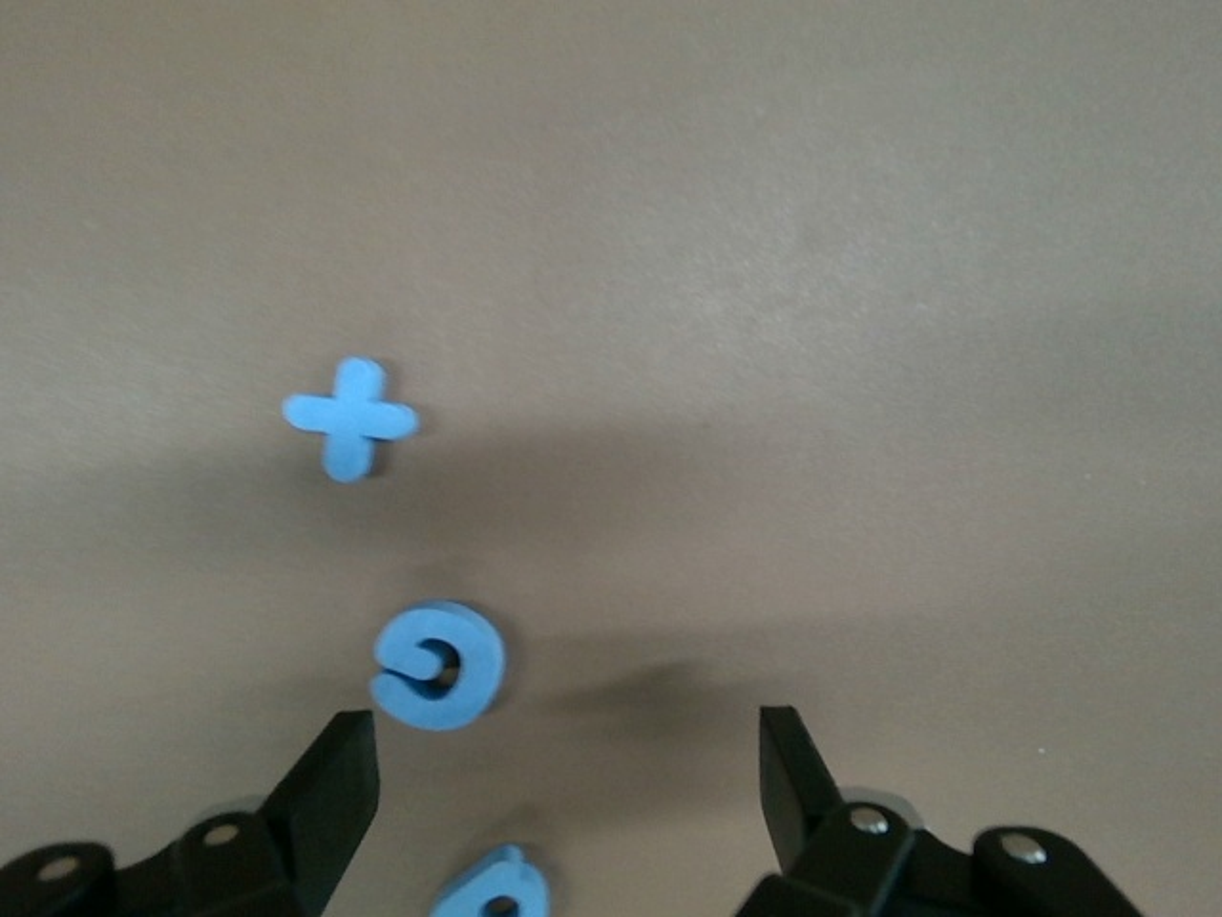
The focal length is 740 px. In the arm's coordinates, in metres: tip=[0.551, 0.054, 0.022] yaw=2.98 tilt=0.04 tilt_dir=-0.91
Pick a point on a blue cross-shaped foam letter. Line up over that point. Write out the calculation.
Blue cross-shaped foam letter: at (354, 419)
Going straight down, the gripper lands at: (575, 681)
Error right in the image ≈ -0.052 m
Error up in the image ≈ 0.070 m
Image right, in the arm's axes = (cos(yaw), sin(yaw)) = (cos(2.98), sin(2.98)) = (-0.987, 0.161)
Image up, in the arm's axes = (-sin(yaw), cos(yaw)) = (-0.161, -0.987)
Move = error right * image right + error up * image up = -0.052 * (-0.987, 0.161) + 0.070 * (-0.161, -0.987) = (0.040, -0.077) m
Target = tip + move = (0.551, 0.054) + (0.040, -0.077) = (0.591, -0.023) m
Distance to move = sqrt(0.040^2 + (-0.077)^2) = 0.087 m
Already lined up (within 0.02 m)? 0.087 >= 0.02, so no
